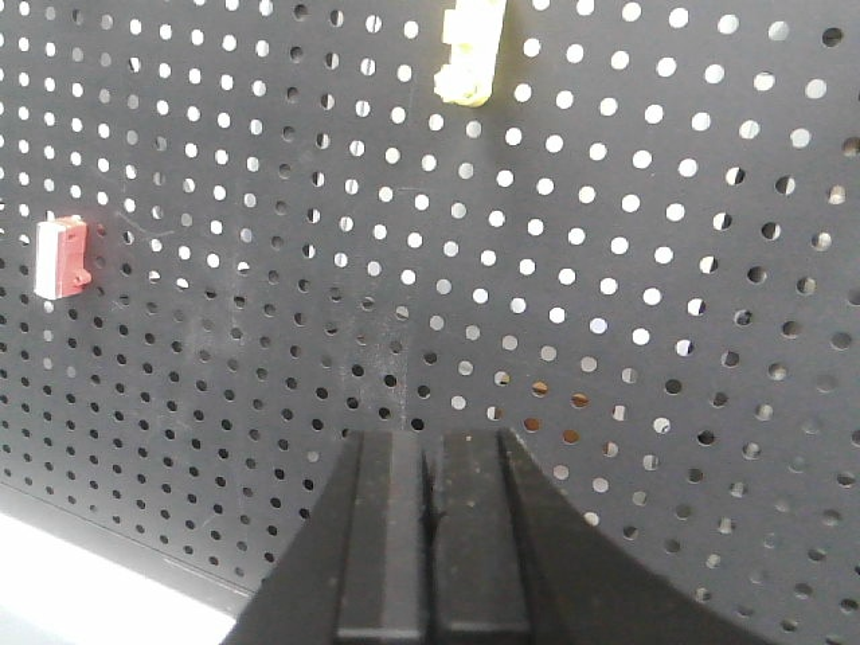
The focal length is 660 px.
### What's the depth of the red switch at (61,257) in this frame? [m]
Approximately 0.32m.

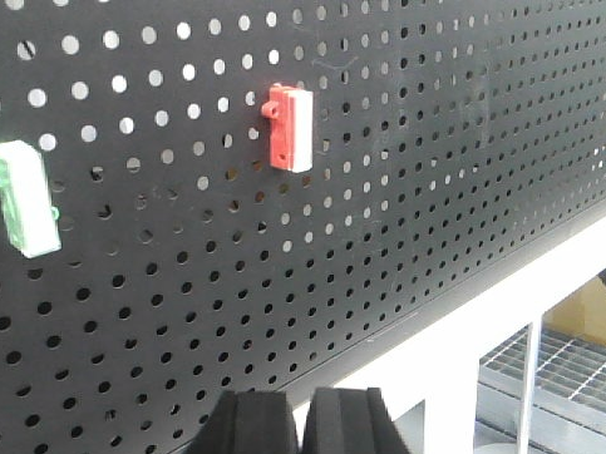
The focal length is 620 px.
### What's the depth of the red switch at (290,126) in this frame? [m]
Approximately 0.29m.

